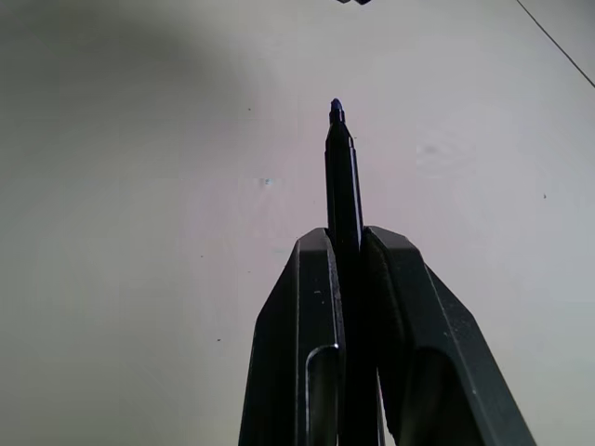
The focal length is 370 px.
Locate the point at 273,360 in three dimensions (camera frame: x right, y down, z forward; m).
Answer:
(-0.003, 0.022, 0.058)

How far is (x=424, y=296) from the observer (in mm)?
63

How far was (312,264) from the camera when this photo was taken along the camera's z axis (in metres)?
0.072

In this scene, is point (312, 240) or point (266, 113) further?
point (266, 113)

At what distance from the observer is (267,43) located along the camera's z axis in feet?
0.783

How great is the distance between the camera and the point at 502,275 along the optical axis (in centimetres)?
16.9

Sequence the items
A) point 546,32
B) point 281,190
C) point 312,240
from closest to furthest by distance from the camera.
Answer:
1. point 312,240
2. point 281,190
3. point 546,32

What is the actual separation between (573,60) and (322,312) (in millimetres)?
281

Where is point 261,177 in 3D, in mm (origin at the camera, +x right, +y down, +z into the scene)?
(-16, -23, 192)

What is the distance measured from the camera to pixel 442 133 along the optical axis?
0.207 metres

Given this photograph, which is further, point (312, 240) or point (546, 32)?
point (546, 32)

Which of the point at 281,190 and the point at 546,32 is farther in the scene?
the point at 546,32

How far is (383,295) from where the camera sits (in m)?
0.068

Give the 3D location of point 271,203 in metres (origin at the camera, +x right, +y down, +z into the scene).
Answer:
(-0.011, -0.009, 0.186)

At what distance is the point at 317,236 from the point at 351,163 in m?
0.024

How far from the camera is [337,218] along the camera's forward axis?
0.091 meters

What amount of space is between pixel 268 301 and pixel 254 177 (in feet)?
0.429

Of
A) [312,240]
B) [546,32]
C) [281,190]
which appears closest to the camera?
[312,240]

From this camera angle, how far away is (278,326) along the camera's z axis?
62 millimetres

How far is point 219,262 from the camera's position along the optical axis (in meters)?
0.168

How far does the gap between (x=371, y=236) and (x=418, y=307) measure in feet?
0.085

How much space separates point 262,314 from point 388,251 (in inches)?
1.10

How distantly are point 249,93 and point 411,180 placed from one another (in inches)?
4.22
